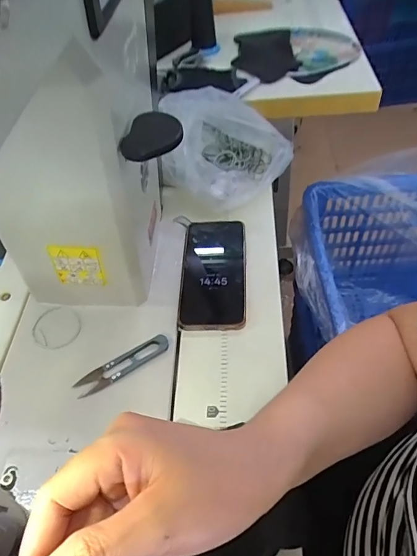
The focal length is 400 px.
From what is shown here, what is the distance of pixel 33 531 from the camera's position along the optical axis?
0.576ft

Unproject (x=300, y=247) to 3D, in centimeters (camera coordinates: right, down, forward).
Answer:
(17.3, -5.7, 74.3)

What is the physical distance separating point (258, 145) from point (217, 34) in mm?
311

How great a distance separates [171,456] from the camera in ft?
0.612

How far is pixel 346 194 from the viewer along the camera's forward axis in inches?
32.97

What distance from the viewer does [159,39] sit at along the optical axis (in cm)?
84.1

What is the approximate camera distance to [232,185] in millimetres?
517

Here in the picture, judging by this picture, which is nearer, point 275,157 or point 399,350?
point 399,350

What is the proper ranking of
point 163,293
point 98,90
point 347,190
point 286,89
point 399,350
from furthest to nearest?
point 347,190
point 286,89
point 163,293
point 399,350
point 98,90

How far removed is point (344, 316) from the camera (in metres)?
0.619

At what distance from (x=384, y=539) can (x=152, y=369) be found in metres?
0.262

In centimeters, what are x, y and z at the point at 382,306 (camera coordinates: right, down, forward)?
(43.4, 7.0, 99.3)

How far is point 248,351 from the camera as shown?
419mm

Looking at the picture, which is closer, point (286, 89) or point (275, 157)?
point (275, 157)

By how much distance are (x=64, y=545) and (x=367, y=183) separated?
84.0 cm

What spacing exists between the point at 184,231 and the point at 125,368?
207mm

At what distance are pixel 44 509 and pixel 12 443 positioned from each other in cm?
22.1

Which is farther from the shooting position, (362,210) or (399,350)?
(362,210)

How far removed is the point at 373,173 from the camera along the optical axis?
2.755ft

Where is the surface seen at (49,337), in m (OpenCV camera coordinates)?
(-0.173, 0.065, 0.432)

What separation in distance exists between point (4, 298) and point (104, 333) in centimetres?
13.2

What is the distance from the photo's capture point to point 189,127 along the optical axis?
0.571m

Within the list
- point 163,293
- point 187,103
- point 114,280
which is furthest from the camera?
point 187,103
